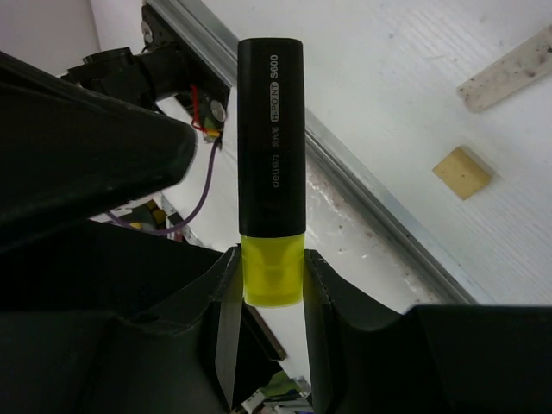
Query: Length of the yellow-ended highlighter?
Result: ~10.0 cm
Query: To grasp the yellow-ended highlighter, what opening width is needed?
Result: ~2.5 cm
Query: distance camera the yellow-ended highlighter
Result: ~11.9 cm
Query: Would the beige eraser make it through a 6.4 cm-wide passage? Reply YES or NO.
Result: YES
